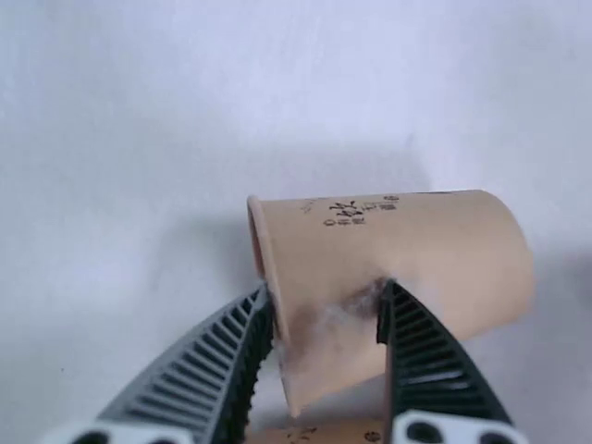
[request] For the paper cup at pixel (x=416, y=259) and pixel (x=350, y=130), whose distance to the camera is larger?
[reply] pixel (x=350, y=130)
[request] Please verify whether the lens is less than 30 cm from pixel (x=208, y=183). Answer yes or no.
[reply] Yes.
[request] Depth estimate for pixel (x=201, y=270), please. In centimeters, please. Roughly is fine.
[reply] 17
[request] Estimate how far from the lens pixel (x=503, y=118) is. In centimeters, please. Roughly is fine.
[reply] 18
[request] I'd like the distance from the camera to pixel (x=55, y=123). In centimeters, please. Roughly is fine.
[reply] 17
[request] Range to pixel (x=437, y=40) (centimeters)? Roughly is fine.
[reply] 18
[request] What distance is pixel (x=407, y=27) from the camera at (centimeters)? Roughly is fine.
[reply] 17
